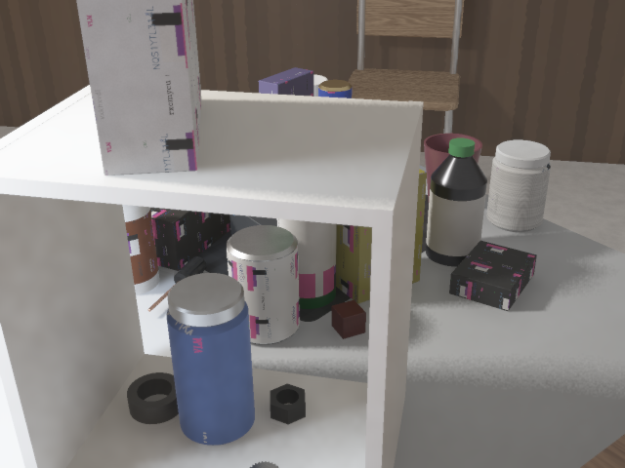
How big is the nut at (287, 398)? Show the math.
True span ~ 3.8 cm
Edges: (287, 383), (287, 423)
Span in pixels = 423 - 383 = 40 px
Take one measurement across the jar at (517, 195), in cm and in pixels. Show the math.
True span ~ 12.4 cm
Edges: (513, 231), (524, 140)
Span in pixels = sqrt((524 - 513)**2 + (231 - 140)**2) = 92 px
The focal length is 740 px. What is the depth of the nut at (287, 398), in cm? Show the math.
Distance from the camera = focal length * true span / span in pixels = 740 * 3.8 / 40 = 70.3 cm
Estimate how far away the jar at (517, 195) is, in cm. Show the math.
Distance from the camera = focal length * true span / span in pixels = 740 * 12.4 / 92 = 99.7 cm
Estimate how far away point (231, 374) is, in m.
0.608
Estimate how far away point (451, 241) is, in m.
0.911
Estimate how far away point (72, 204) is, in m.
0.594
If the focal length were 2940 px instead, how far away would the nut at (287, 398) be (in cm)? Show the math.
Distance from the camera = focal length * true span / span in pixels = 2940 * 3.8 / 40 = 279.3 cm
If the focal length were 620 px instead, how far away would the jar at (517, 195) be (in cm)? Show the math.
Distance from the camera = focal length * true span / span in pixels = 620 * 12.4 / 92 = 83.6 cm
